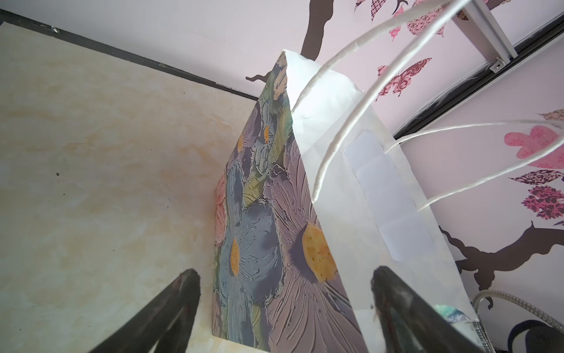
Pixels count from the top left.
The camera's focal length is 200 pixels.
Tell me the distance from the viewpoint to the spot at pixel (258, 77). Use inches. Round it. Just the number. 22
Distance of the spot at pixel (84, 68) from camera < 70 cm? Yes.
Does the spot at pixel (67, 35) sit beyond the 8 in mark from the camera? Yes.
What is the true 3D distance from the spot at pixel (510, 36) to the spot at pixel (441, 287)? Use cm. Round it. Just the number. 84
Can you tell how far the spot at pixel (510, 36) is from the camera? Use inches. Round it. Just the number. 23
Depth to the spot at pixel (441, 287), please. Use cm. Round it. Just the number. 15
